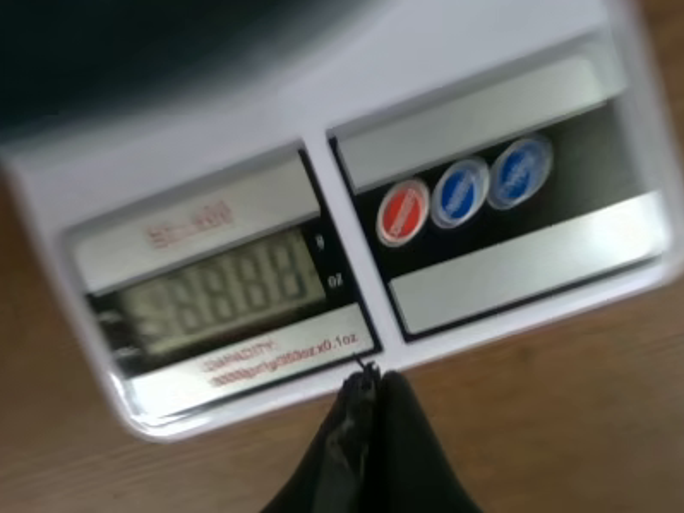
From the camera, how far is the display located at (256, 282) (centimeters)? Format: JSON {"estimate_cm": 13.8}
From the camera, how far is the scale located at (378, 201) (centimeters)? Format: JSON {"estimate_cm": 13.3}
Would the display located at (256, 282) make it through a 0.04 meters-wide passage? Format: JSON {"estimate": true}
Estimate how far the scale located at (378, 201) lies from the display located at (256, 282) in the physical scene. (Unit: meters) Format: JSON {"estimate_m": 0.037}
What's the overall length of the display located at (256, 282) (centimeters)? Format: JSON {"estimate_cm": 5.0}
